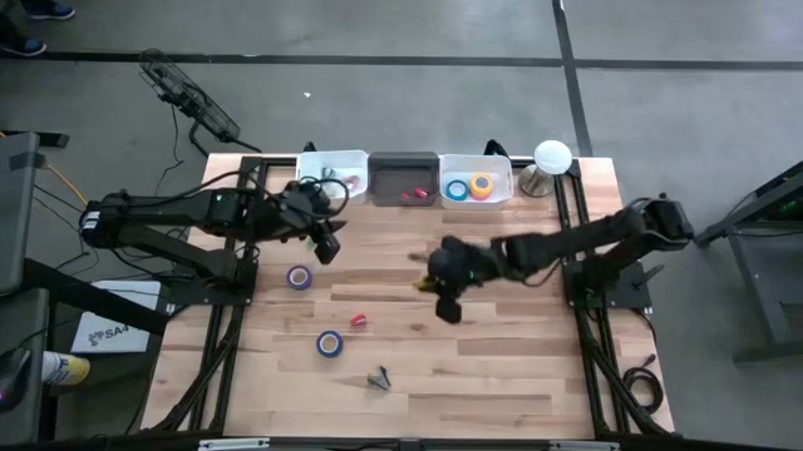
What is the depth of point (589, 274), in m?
0.913
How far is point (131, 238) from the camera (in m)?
0.735
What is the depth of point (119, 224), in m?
0.661
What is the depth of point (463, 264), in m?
0.706
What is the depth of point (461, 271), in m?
0.707
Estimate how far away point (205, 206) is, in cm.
63.6
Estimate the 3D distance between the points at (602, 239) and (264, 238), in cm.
57.3
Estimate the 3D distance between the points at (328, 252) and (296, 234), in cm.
6.9
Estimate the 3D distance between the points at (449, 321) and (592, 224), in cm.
32.0
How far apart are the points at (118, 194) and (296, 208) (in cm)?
30.2
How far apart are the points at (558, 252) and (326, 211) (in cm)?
45.0
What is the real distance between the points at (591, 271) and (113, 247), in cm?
97.2
